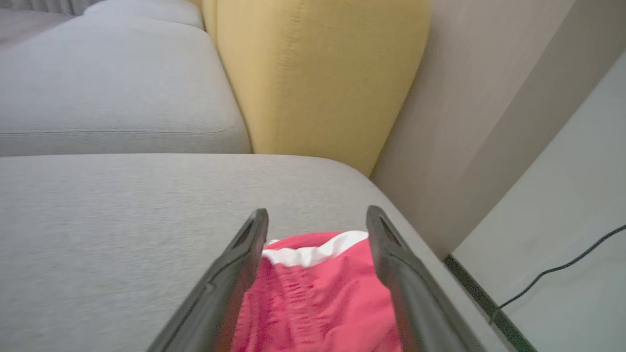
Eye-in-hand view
point (530, 27) depth: 34.7 centimeters
the red garment @ (313, 294) depth: 16.4 centimeters
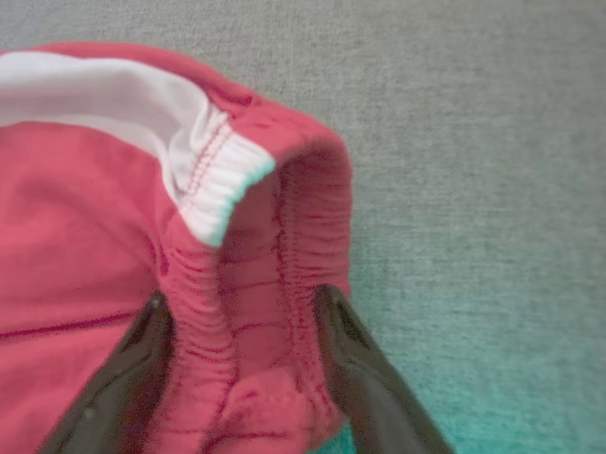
point (464, 246) depth: 10.3 centimeters
the grey cushion @ (516, 154) depth: 11.6 centimeters
